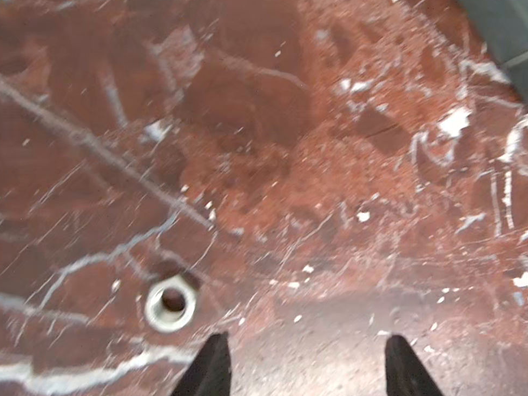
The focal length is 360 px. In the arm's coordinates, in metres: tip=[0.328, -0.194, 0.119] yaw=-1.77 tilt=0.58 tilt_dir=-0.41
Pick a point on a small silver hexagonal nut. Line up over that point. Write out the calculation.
Small silver hexagonal nut: at (164, 318)
Going straight down, the gripper lands at: (281, 269)
Error right in the picture ~ -0.061 m
Error up in the picture ~ -0.021 m
Picture right, in the arm's axes = (cos(yaw), sin(yaw)) = (cos(-1.77), sin(-1.77)) = (-0.198, -0.980)
Picture up, in the arm's axes = (-sin(yaw), cos(yaw)) = (0.980, -0.198)
Move = error right * picture right + error up * picture up = -0.061 * (-0.198, -0.980) + (-0.021) * (0.980, -0.198) = (-0.009, 0.064) m
New position = tip + move = (0.328, -0.194) + (-0.009, 0.064) = (0.319, -0.130) m
Distance to move = sqrt((-0.009)**2 + 0.064**2) = 0.065 m
Already lined up (within 0.02 m)? 0.065 >= 0.02, so no
